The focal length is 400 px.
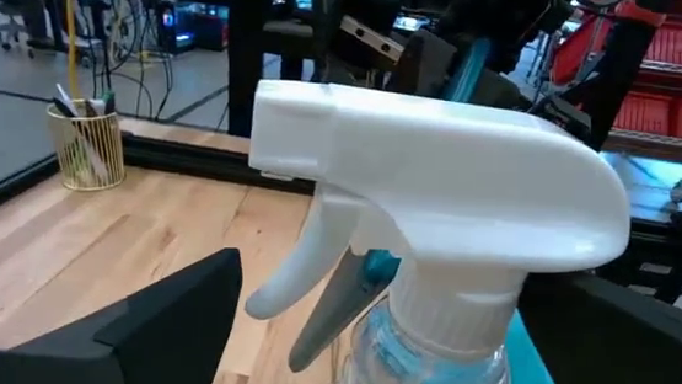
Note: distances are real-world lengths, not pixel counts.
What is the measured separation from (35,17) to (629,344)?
485.7 cm

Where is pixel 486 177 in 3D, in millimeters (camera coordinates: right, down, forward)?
(28, -3, 77)

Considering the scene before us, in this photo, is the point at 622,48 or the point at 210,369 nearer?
the point at 210,369

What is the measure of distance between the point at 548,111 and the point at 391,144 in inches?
9.08

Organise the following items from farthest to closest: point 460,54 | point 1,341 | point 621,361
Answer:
point 1,341 > point 460,54 > point 621,361

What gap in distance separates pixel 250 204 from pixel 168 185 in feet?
0.421

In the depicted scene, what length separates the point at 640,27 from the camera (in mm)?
463

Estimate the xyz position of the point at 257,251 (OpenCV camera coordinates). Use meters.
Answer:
(-0.099, 0.071, 0.472)

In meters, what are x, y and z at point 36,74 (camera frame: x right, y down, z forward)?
(-2.556, -0.985, 3.338)

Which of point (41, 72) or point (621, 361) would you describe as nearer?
point (621, 361)

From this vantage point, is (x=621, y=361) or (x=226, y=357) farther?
(x=226, y=357)

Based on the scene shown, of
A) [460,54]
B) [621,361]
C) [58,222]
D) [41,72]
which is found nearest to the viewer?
[621,361]

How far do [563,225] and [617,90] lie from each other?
541 millimetres

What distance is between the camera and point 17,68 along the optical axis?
11.292 feet

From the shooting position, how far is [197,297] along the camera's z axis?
8.1 cm

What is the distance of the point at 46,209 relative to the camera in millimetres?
493

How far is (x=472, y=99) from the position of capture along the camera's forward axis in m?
0.245

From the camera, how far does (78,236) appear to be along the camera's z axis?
1.485 ft

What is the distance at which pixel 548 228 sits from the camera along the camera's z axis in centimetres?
7.8

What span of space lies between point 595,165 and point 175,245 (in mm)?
463

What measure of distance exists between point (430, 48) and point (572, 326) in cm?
19.8

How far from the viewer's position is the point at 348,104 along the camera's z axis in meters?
0.075

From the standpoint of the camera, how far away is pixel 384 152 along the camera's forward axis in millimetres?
77
